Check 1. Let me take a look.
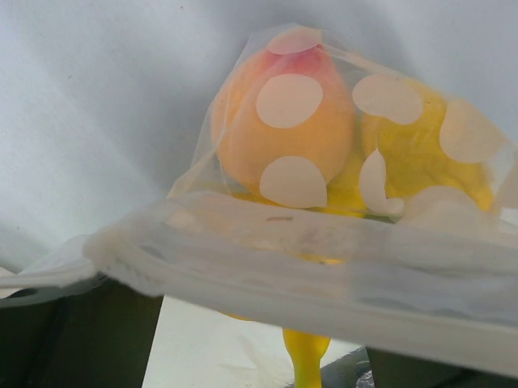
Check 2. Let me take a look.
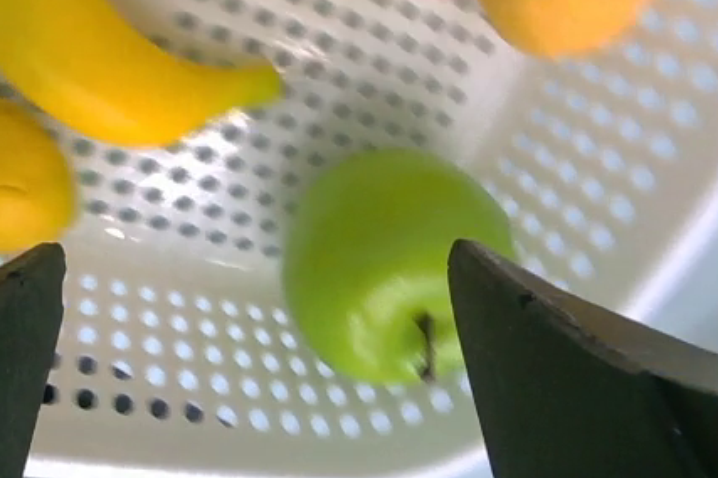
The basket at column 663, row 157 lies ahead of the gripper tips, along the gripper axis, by fifty-three millimetres.
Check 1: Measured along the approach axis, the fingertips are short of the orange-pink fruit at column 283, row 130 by twenty-three millimetres.
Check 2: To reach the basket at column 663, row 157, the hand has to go right.
